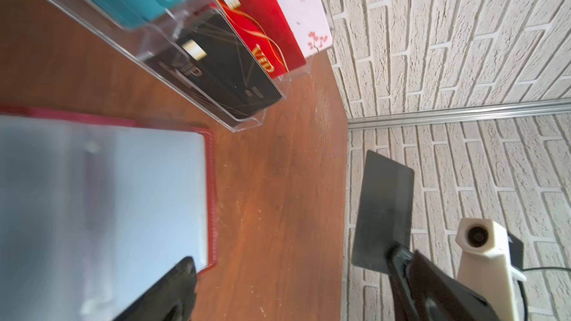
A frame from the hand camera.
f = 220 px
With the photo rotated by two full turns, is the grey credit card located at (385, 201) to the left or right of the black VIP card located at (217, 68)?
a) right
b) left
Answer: a
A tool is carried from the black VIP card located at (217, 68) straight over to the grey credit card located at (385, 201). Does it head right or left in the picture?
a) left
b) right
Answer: b
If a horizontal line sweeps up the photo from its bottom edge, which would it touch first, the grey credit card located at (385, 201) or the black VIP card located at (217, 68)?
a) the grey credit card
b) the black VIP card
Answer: a
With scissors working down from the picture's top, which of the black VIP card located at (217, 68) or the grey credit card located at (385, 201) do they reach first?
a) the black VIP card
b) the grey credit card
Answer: a
